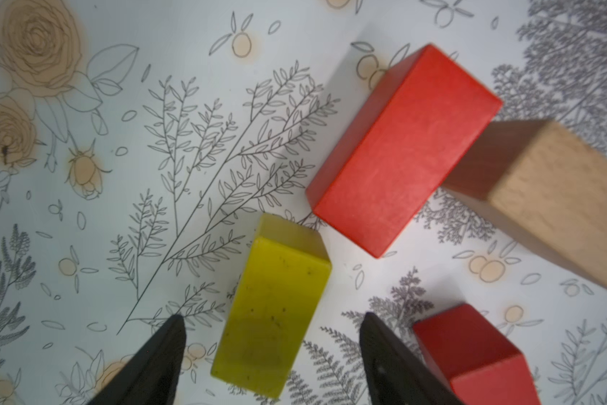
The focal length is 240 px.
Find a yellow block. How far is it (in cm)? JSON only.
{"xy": [285, 275], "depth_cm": 8.8}
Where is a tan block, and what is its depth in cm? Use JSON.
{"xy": [530, 177], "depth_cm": 7.6}
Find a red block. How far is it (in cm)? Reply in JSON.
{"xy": [427, 111], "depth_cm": 7.4}
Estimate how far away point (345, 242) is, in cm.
11.3
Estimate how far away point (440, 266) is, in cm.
11.3
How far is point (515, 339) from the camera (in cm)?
11.8
